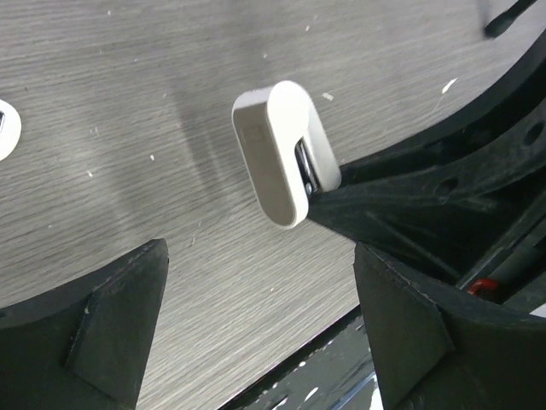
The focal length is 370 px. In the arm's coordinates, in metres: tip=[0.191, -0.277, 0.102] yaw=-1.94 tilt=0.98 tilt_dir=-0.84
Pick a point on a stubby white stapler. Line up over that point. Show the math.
Stubby white stapler: pixel (292, 166)
Where the gripper would land: (177, 230)
Offset right in the picture ≈ 0.022 m
Offset up in the picture ≈ 0.035 m
Picture right, in the arm's axes = (cos(yaw), sin(yaw)) = (cos(-1.94), sin(-1.94)) = (-0.361, -0.933)
Picture up, in the arm's axes = (-sin(yaw), cos(yaw)) = (0.933, -0.361)
Move = offset right * picture right + offset up * picture up = 0.022 * (-0.361, -0.933) + 0.035 * (0.933, -0.361) = (0.025, -0.033) m
Goal = tip + move = (0.191, -0.277) + (0.025, -0.033) = (0.216, -0.310) m
Length of the move = sqrt(0.025^2 + (-0.033)^2) = 0.041 m
Already lined up (within 0.02 m)? 0.041 >= 0.02, so no
